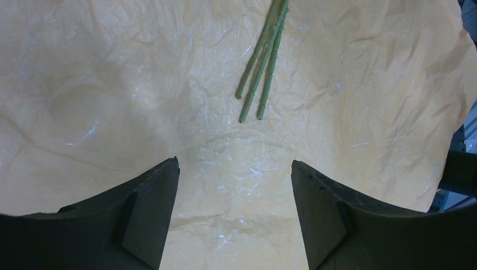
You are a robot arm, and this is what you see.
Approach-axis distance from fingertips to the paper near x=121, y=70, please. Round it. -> 7 cm
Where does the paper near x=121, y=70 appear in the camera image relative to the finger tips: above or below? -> above
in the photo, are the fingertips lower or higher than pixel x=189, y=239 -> higher
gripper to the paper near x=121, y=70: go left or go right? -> left
